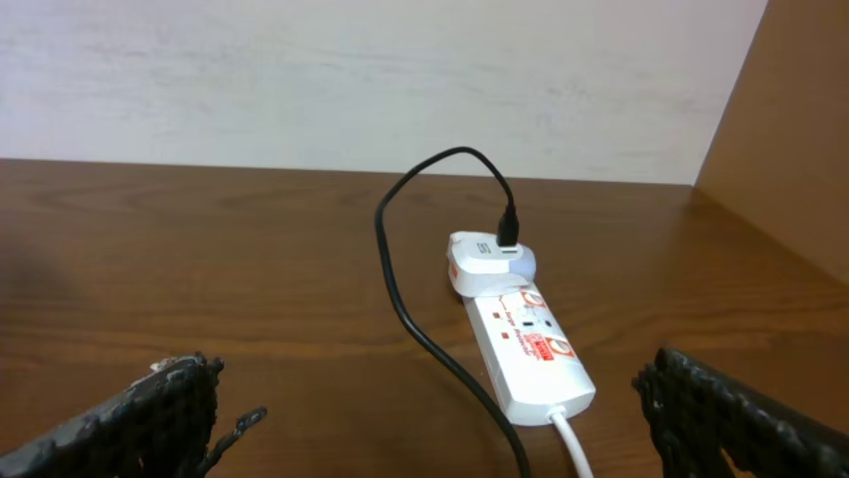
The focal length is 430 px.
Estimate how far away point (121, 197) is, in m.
0.498
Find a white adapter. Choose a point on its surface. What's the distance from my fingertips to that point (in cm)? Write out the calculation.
Where the fingertips would meet: pixel (419, 395), depth: about 9.5 cm
White adapter: pixel (544, 385), depth: about 28.3 cm
Ahead = object depth - fingertip depth = 28.3 - 9.5 = 18.8 cm
Right of the fingertips: about 8.2 cm
Down from the fingertips: about 6.3 cm
Total distance = sqrt(ahead^2 + right^2 + down^2) = sqrt(18.8^2 + 8.2^2 + 6.3^2) = 21.5 cm
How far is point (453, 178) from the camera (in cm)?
62.9
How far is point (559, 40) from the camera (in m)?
0.563
